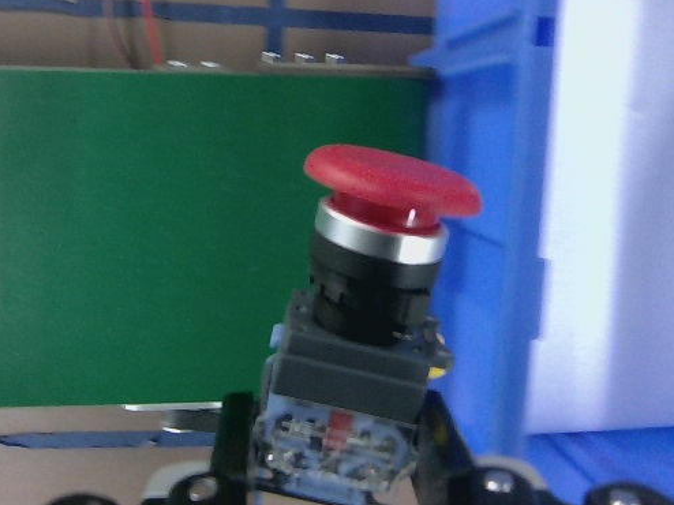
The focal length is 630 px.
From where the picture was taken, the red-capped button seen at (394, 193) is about 14 centimeters away.
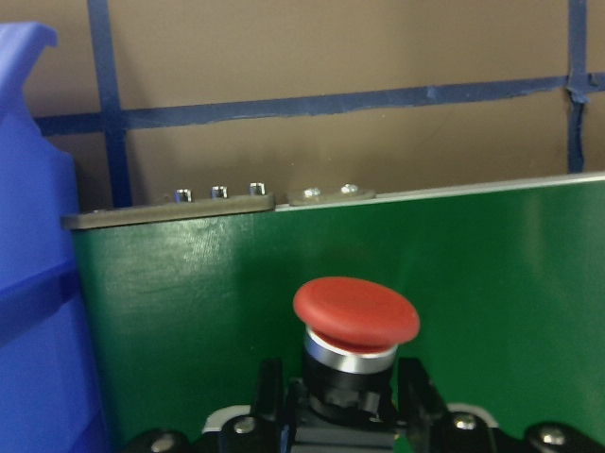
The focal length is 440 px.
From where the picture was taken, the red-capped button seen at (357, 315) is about 14 centimeters away.
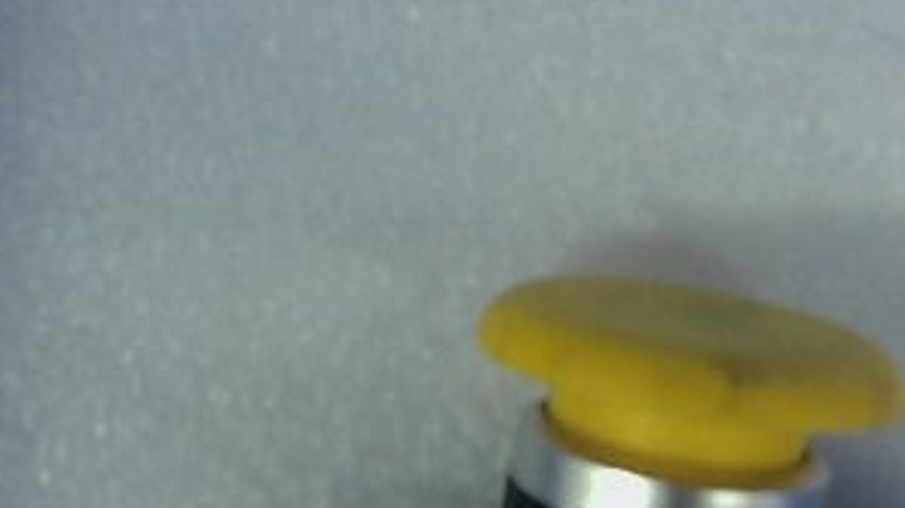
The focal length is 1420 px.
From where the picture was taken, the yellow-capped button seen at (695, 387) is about 12 centimeters away.
